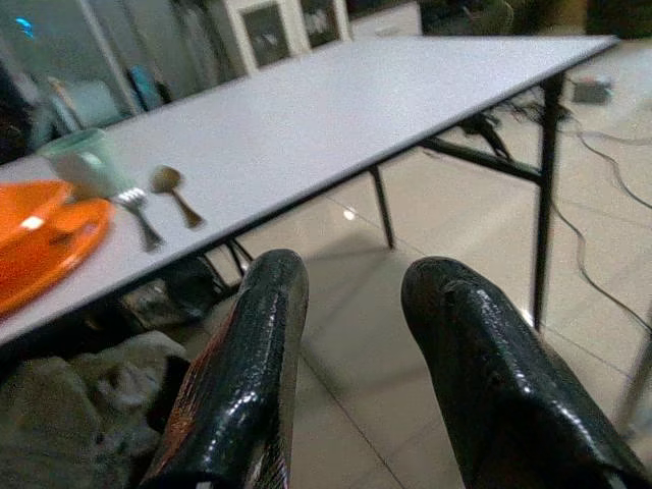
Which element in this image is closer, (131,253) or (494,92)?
(131,253)

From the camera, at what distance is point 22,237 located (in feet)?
1.199

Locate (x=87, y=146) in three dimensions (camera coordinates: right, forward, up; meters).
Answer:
(-0.289, 0.491, 0.113)

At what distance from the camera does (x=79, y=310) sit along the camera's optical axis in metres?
0.361

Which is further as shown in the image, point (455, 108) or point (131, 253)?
point (455, 108)

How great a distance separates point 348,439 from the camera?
94.9 cm

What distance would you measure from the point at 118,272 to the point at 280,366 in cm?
37.3

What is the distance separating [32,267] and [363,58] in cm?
75.2

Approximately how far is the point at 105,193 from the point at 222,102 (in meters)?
0.421

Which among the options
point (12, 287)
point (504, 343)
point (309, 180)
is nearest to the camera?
point (504, 343)

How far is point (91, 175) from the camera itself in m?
0.500

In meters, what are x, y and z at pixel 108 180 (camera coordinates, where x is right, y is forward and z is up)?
(-0.276, 0.515, 0.075)

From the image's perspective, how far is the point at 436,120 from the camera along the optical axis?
1.714ft

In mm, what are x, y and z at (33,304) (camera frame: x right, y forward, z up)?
(-264, 366, -57)

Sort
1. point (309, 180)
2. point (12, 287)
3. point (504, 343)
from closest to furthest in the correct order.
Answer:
point (504, 343) < point (12, 287) < point (309, 180)

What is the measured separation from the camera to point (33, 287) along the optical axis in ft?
1.210

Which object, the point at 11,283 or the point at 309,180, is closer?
the point at 11,283

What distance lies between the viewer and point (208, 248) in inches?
16.01

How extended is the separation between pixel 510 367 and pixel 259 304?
1.60 inches

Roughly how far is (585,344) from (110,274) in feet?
3.613

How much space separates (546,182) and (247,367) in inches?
32.60

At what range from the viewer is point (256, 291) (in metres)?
0.075

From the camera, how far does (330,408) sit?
101.9cm
